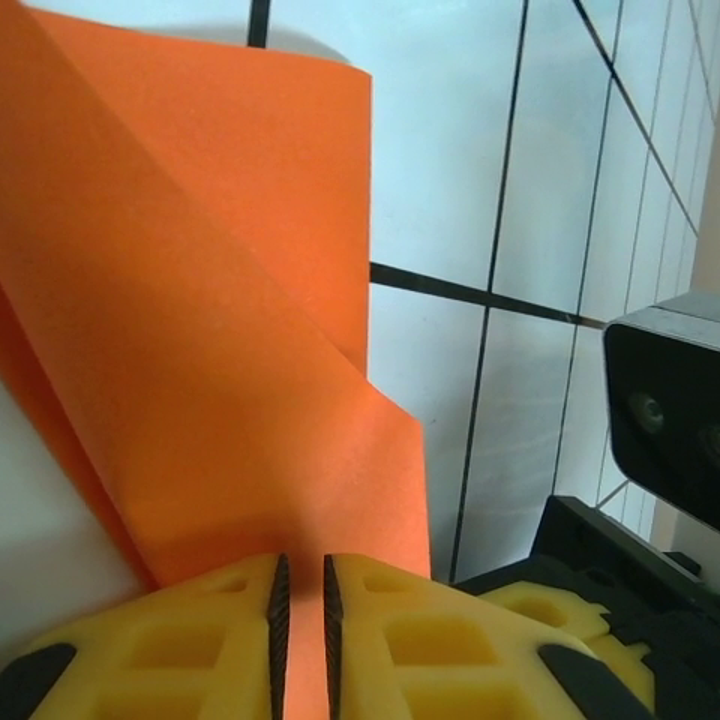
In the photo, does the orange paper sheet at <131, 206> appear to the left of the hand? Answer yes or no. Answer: yes
